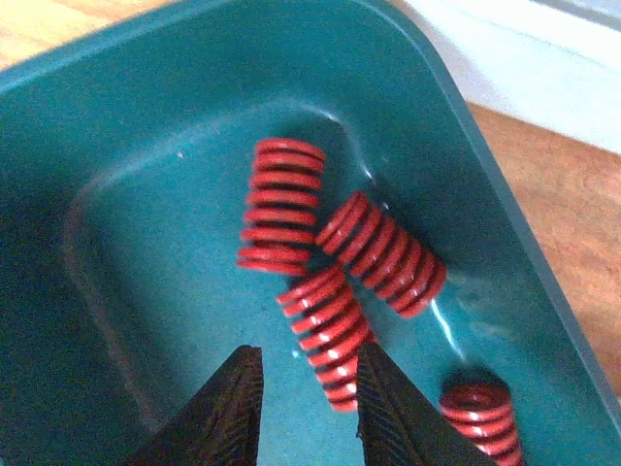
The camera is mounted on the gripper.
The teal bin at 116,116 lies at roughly 13.3 cm from the camera.
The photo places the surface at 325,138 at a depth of 17.2 cm.
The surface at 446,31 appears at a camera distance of 13.7 cm.
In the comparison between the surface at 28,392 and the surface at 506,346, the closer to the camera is the surface at 28,392.
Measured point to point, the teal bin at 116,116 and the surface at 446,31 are 12.3 cm apart.
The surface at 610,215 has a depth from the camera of 19.9 cm.
